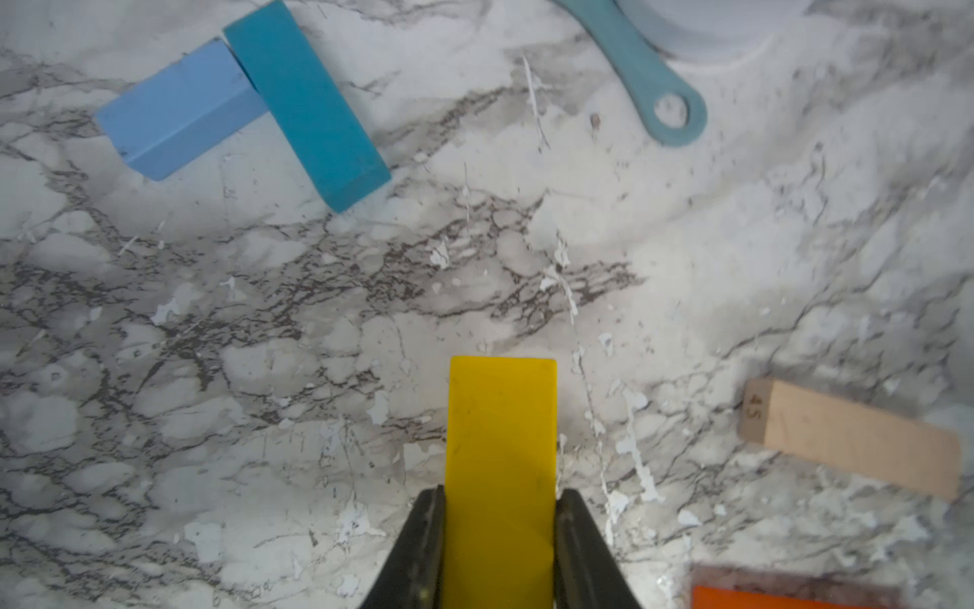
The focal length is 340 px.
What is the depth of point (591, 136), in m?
0.164
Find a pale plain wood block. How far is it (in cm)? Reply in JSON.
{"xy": [848, 438], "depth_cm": 13.3}
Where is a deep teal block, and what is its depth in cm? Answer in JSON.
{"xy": [306, 105], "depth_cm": 14.6}
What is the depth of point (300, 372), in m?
0.146
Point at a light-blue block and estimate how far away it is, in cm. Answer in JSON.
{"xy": [174, 113], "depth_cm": 14.4}
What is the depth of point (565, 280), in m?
0.154
